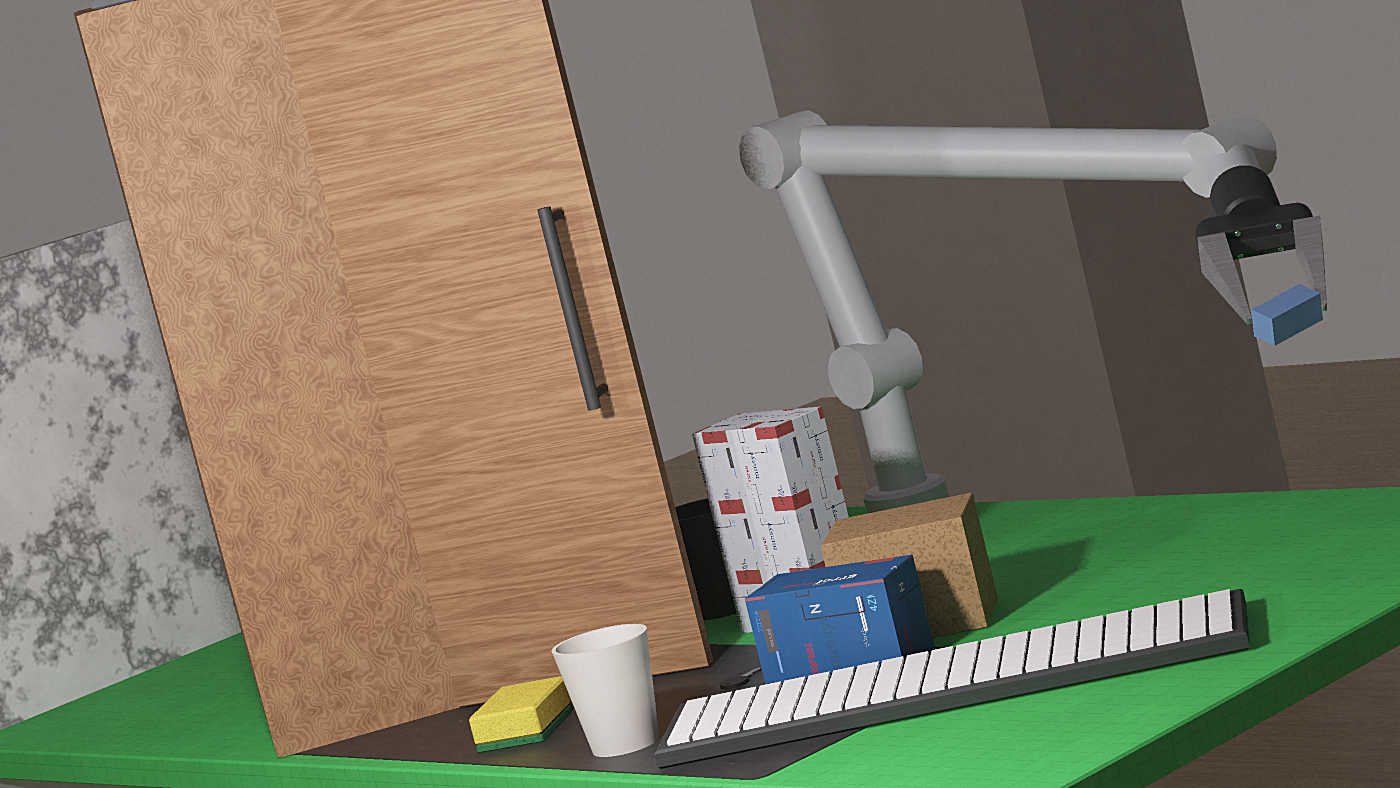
What's the distance to the cup at <611, 687> from the camera position? Use centimetres. Answer in JSON.

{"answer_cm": 266}

How far is the spot at pixel <799, 774> from where the picture was taken? Use centimetres. Answer in JSON.

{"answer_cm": 250}

Could you estimate how far the key at <738, 680> is from the camera? Use centimetres. Answer in JSON.

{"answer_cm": 280}

The box at <838, 618> — depth? Use centimetres. Answer in JSON.

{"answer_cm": 271}

how far is it the box at <838, 618> to the key at <738, 680>
Use centimetres. Answer in JSON.

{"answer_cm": 13}

how far the spot at pixel <865, 362> from the cup at <611, 687>
Use centimetres. Answer in JSON.

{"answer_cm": 63}

